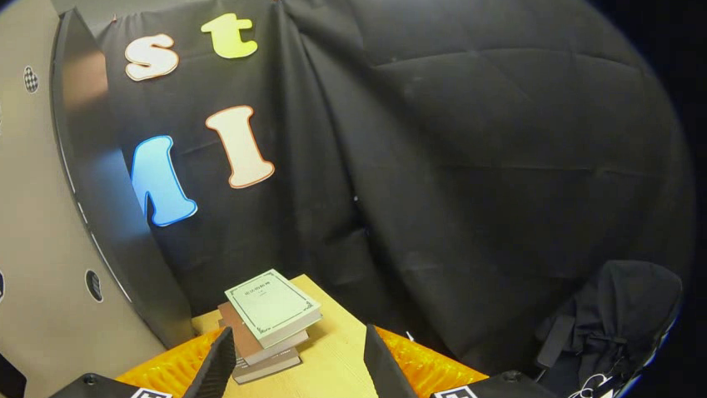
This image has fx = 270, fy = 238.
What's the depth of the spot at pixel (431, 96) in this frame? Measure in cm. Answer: 62.2 centimeters or so.
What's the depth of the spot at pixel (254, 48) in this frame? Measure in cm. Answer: 76.5 centimeters or so.
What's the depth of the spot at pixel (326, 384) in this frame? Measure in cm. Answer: 40.1 centimeters or so.
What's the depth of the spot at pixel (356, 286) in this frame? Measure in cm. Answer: 91.4 centimeters or so.
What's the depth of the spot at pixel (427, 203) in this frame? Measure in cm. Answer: 69.7 centimeters or so.
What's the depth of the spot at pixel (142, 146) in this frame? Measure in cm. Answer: 55.6 centimeters or so.
